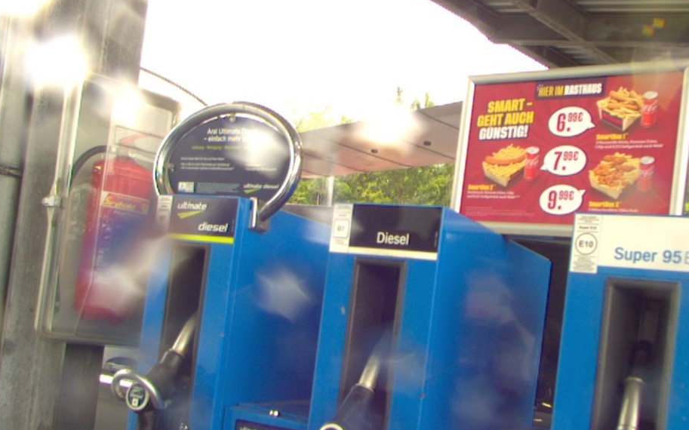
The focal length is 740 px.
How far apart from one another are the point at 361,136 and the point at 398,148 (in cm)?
84

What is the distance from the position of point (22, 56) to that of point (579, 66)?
1458 mm

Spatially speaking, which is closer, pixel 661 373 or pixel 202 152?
pixel 202 152

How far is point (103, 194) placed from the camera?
5.85ft

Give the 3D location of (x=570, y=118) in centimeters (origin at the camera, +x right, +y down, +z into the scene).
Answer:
(40, -16, 134)

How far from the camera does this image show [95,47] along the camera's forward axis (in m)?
2.07

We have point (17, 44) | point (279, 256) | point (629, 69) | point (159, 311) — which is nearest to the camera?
point (629, 69)

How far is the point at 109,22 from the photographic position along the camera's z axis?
6.82 feet

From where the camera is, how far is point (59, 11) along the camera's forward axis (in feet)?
6.72

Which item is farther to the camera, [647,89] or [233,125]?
[233,125]

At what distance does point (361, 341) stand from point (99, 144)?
821 mm

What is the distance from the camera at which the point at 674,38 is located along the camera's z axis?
132cm

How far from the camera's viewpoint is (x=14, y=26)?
7.00ft

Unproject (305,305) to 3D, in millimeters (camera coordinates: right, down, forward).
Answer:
(-80, 176, 1485)

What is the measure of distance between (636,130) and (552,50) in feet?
0.73

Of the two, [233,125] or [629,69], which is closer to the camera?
[629,69]

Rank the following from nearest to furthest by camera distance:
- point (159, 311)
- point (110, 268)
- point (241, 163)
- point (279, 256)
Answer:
point (279, 256)
point (241, 163)
point (110, 268)
point (159, 311)

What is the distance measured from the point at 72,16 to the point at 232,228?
106cm

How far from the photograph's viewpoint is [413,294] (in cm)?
117

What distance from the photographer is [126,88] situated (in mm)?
1878

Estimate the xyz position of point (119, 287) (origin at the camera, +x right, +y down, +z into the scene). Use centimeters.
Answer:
(-56, 17, 183)

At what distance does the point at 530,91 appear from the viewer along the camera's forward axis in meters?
1.50

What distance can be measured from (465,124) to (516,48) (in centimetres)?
21
